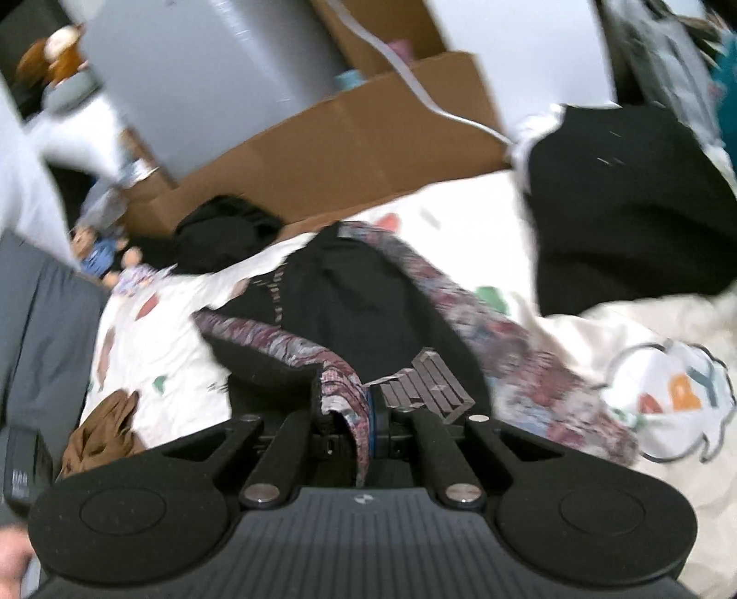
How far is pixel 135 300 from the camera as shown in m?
0.732

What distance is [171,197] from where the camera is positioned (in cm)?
76.9

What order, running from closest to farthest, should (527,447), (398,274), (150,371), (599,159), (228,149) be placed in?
(527,447), (599,159), (398,274), (150,371), (228,149)

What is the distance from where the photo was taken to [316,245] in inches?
20.61

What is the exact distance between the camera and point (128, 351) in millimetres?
644

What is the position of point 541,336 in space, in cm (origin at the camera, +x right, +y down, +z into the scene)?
(15.7, 2.2, 27.8)

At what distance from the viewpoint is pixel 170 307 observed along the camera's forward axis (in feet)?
2.216

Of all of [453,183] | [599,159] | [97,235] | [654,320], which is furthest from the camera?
[97,235]

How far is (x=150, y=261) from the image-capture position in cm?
86.7

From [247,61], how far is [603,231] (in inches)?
25.62

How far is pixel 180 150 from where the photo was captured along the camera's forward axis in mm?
686

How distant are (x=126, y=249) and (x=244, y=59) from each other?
2.297 ft

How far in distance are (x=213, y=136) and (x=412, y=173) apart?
45.8 centimetres

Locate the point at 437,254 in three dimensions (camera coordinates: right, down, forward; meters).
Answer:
(0.091, -0.073, 0.423)

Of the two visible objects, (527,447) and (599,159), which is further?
(599,159)

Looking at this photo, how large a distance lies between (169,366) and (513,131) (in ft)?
2.364

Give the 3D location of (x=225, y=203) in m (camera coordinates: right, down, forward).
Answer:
(-0.310, -0.242, 0.695)

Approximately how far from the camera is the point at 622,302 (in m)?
0.249

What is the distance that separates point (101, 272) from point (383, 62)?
0.966m

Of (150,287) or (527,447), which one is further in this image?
(150,287)

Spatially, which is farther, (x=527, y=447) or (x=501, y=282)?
(x=501, y=282)

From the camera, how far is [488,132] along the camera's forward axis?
0.440 m

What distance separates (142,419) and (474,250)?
610mm
